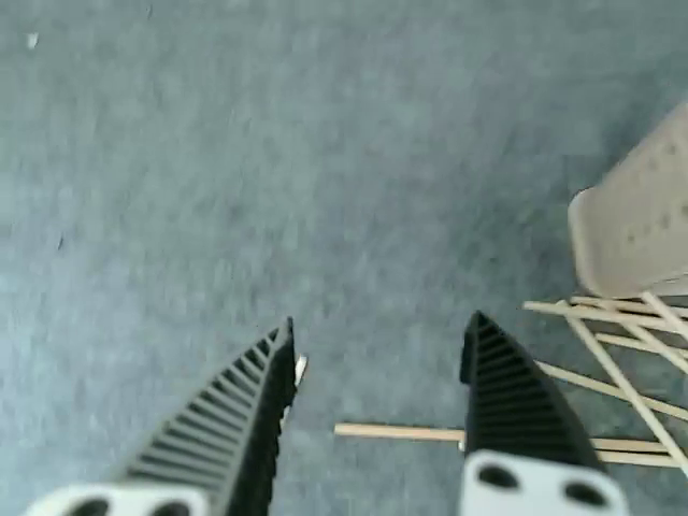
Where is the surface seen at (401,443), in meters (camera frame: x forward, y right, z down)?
(0.299, 0.035, 0.112)

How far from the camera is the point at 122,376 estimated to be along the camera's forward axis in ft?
1.07

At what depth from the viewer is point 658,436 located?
11.10 inches

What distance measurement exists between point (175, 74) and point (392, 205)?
0.20 m

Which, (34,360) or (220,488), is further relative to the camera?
(34,360)

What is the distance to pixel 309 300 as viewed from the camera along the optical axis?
32.3 cm

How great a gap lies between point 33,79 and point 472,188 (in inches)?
14.23

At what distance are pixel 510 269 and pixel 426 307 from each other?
0.06 m

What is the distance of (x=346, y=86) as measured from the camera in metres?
0.36

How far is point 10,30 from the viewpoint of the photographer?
41.2 cm

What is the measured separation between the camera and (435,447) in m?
0.30

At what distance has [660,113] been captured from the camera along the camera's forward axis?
32.3 centimetres

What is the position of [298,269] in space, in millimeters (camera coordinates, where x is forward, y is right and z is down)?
(328, -31, 5)

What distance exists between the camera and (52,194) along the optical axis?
0.37m

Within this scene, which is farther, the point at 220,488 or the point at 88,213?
the point at 88,213

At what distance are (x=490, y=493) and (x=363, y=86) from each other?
0.33m

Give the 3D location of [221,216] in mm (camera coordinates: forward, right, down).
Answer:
(346, -87, -32)

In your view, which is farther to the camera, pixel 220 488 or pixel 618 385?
pixel 618 385

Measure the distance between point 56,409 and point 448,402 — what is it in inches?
10.23

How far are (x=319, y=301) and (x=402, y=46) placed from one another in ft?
0.65

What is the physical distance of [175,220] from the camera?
0.35 m
